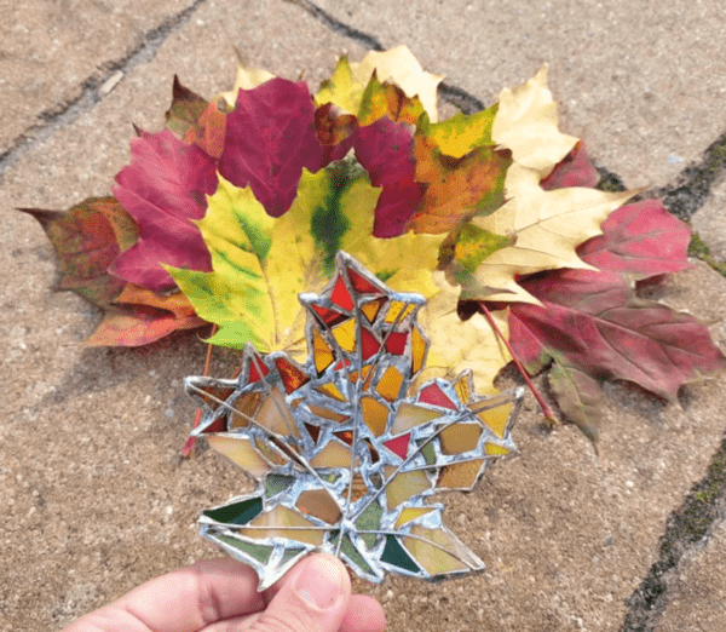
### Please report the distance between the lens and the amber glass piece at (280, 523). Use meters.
0.314 meters.

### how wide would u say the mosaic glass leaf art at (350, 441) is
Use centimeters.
10.5 centimeters.

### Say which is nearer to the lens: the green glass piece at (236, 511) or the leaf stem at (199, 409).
The green glass piece.

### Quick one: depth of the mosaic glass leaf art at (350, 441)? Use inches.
12.8 inches.

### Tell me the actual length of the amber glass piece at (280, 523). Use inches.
1.0 inches.

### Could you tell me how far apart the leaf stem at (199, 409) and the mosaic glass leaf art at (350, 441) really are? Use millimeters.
82 millimeters.

